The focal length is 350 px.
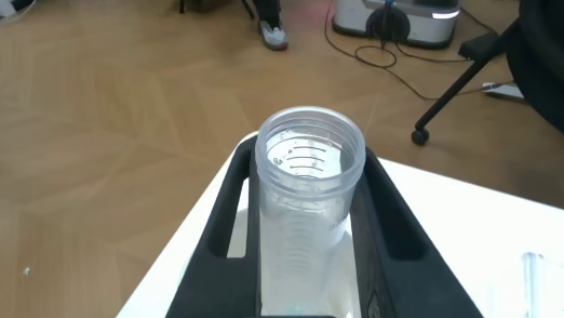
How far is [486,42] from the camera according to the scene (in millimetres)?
1586

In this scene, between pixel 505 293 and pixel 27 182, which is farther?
pixel 27 182

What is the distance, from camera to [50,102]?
1493 mm

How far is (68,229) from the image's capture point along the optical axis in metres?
1.069

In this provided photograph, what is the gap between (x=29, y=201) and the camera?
3.758 feet

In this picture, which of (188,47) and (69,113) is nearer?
(69,113)

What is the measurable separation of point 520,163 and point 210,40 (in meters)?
1.444

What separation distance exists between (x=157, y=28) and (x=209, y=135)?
2.995 ft

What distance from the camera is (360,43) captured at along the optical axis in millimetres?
1710

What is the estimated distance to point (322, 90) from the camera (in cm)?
148.6

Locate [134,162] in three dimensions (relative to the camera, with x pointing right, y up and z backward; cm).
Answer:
(-53.8, -1.4, -125.3)

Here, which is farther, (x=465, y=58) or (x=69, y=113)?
(x=465, y=58)

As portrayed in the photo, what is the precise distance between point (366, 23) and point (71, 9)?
68.37 inches

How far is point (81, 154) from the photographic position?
4.203ft

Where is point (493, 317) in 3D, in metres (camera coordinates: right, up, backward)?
(0.123, -0.092, -0.205)

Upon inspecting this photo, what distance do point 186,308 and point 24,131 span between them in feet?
5.465

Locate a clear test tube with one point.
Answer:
(304, 241)

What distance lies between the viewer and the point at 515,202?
255 mm
